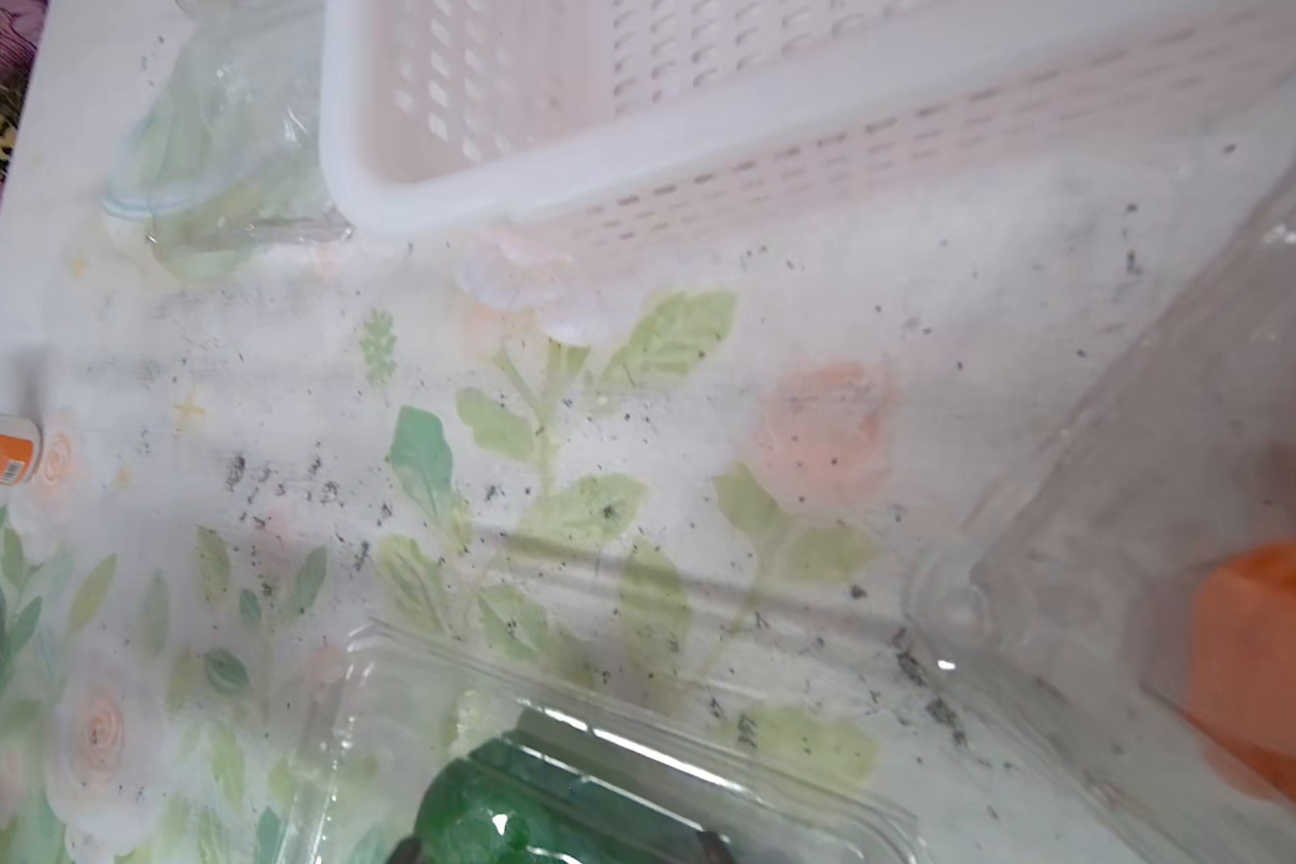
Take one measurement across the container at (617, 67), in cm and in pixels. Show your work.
Real size: about 25.8 cm
Edge pixels: (325, 70), (1289, 70)
Size in the image = 1289 - 325 = 964 px
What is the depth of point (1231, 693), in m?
0.13
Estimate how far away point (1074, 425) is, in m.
0.18
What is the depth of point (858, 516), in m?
0.20
